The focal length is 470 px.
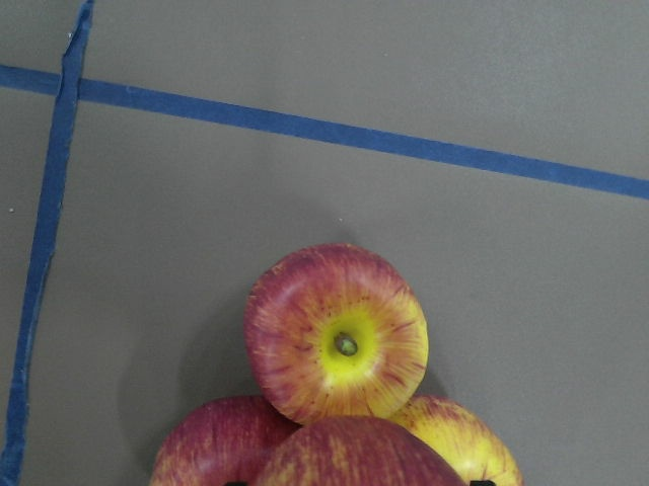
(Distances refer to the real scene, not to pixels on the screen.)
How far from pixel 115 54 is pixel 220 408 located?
0.161 metres

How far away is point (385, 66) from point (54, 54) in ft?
0.489

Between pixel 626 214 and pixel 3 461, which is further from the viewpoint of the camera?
pixel 626 214

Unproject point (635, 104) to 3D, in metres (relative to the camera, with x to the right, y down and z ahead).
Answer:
(0.155, -0.070, 0.233)

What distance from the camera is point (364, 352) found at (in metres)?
0.164

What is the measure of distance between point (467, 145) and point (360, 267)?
0.331 feet

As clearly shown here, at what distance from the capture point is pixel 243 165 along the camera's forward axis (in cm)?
21.6

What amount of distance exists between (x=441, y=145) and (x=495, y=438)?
0.427ft

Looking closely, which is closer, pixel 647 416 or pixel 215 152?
pixel 215 152

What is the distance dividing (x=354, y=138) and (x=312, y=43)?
4.8cm

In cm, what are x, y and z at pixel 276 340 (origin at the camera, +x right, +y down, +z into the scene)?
(-1.6, 3.2, 15.9)

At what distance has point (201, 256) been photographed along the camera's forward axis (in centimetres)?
21.5

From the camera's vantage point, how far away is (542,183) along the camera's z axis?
23.0 cm

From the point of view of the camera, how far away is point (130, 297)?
0.698 feet

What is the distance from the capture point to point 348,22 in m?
0.220

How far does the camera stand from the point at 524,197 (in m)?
0.229

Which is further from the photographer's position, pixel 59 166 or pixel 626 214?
pixel 626 214

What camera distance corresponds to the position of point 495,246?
0.228m

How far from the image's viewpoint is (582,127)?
0.231 meters

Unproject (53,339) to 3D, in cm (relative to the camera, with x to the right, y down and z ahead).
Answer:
(-12.1, 4.2, 21.0)

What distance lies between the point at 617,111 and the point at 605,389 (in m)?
0.139
